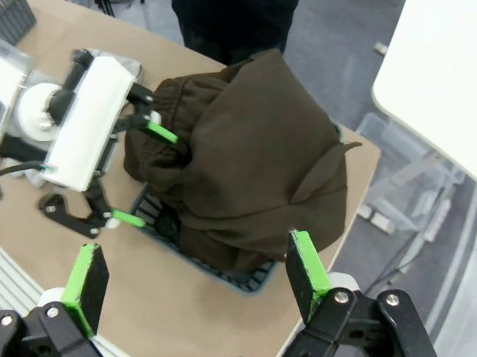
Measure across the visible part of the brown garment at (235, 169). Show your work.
Physical size ≈ 23.2 cm
Endpoints: (177, 210), (322, 111)
Size in the image = sqrt((322 - 177)^2 + (210 - 111)^2) = 176 px
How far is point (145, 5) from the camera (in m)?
1.90
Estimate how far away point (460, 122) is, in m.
0.63
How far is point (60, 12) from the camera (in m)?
0.77
